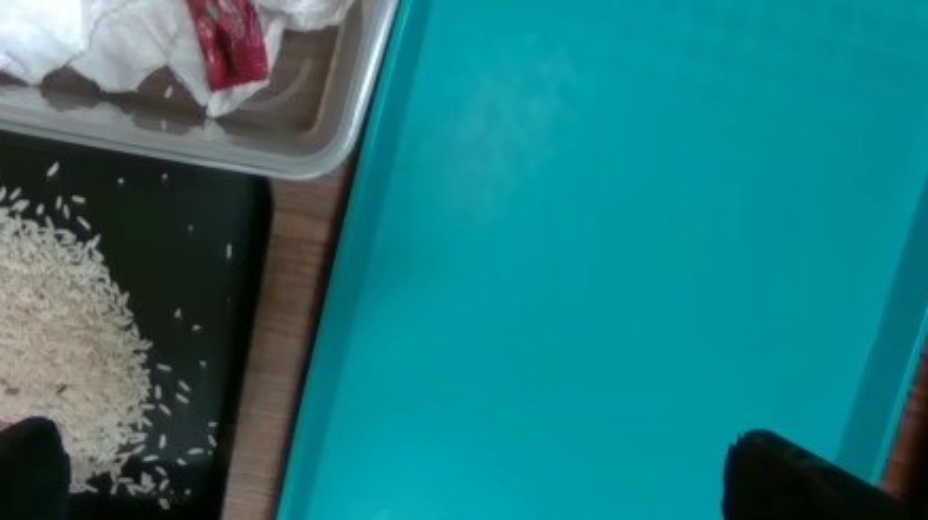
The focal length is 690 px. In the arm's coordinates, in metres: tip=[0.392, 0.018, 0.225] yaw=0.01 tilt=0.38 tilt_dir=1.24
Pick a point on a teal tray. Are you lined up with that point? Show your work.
Teal tray: pixel (701, 66)
Spot straight below the gripper: (331, 236)
Gap right in the picture ≈ 0.177 m
Gap up in the picture ≈ 0.082 m
Picture right, in the arm's axes = (cos(yaw), sin(yaw)) = (cos(0.01), sin(0.01)) = (1.000, 0.010)
Picture up, in the arm's axes = (-sin(yaw), cos(yaw)) = (-0.010, 1.000)
Move = gap right × picture right + gap up × picture up = 0.177 × (1.000, 0.010) + 0.082 × (-0.010, 1.000) = (0.176, 0.084) m
New position = tip + move = (0.392, 0.018) + (0.176, 0.084) = (0.568, 0.102) m
Length of the move = √(0.176² + 0.084²) = 0.195 m
Lined up (within 0.02 m)? 0.195 ≥ 0.02, so no
